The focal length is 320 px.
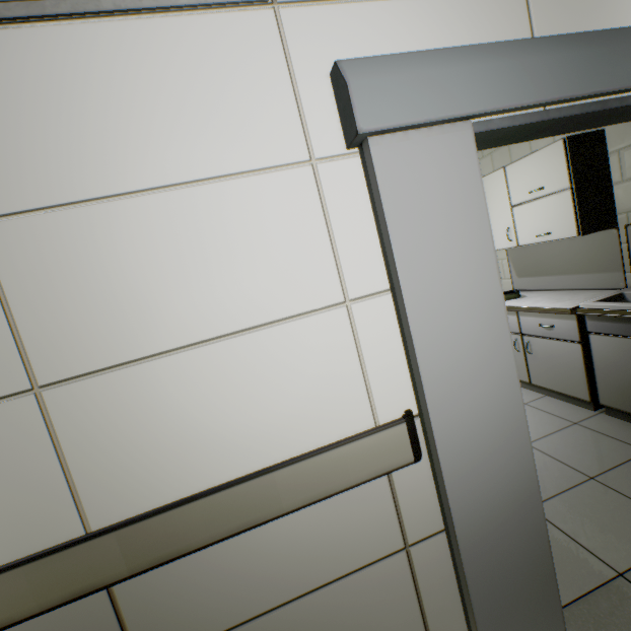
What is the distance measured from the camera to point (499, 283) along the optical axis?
120 cm

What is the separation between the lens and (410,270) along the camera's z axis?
112cm

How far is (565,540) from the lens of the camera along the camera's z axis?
1.78 metres

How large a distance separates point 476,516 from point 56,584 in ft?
4.63

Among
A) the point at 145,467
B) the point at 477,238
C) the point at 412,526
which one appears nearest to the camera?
the point at 145,467

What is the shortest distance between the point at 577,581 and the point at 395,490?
3.85 feet

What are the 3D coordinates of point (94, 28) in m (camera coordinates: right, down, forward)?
(-0.64, -0.84, 0.95)

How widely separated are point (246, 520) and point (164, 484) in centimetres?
29

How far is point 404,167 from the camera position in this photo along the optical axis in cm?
109

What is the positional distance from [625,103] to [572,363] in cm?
220

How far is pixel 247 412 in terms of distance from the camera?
111cm

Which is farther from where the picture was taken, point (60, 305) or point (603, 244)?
point (603, 244)

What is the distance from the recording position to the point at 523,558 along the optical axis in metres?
1.31

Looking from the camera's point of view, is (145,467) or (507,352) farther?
(507,352)

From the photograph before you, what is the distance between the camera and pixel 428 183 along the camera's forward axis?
1.11 meters

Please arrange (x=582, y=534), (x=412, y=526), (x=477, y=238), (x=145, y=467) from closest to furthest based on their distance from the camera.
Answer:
1. (x=145, y=467)
2. (x=477, y=238)
3. (x=412, y=526)
4. (x=582, y=534)

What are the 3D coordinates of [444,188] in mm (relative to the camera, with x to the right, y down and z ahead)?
(454, -446, 1129)

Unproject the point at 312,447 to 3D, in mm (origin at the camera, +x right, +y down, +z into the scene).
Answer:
(-8, 477, 1174)

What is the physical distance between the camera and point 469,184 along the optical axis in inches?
45.2

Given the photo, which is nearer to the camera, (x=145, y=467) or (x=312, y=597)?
(x=145, y=467)

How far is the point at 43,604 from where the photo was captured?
967mm

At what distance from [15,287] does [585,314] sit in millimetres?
3400

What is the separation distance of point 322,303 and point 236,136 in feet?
2.01
